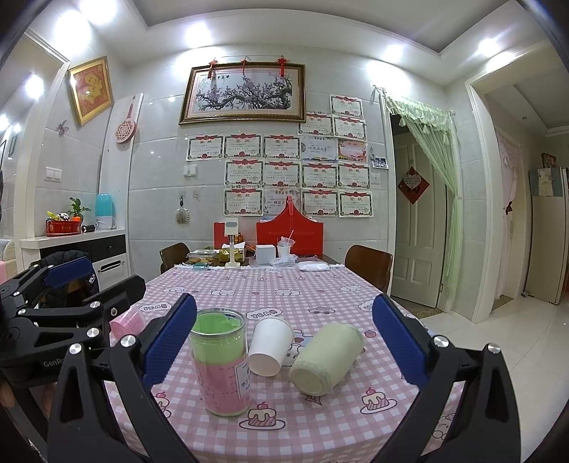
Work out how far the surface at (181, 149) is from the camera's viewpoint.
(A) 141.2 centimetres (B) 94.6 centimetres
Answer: (A) 141.2 centimetres
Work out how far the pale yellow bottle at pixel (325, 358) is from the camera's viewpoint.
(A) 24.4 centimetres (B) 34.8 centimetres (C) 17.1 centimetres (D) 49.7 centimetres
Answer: (A) 24.4 centimetres
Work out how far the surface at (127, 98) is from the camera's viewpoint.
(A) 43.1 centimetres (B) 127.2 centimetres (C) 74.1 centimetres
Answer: (B) 127.2 centimetres
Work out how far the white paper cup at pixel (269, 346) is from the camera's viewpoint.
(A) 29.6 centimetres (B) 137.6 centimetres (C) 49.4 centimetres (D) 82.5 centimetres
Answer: (A) 29.6 centimetres
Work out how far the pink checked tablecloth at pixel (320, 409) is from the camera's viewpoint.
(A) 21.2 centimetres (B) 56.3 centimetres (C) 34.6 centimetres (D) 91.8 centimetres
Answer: (A) 21.2 centimetres
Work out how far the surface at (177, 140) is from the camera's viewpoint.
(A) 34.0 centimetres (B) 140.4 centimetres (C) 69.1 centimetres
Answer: (B) 140.4 centimetres
